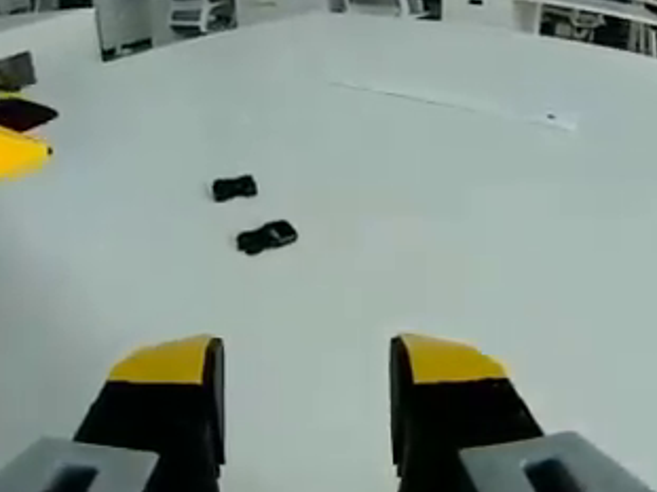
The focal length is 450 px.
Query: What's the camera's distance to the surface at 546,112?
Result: ~46.3 cm
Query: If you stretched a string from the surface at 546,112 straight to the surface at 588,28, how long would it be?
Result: ~247.4 cm
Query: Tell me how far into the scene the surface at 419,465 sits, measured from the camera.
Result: ~7.9 cm
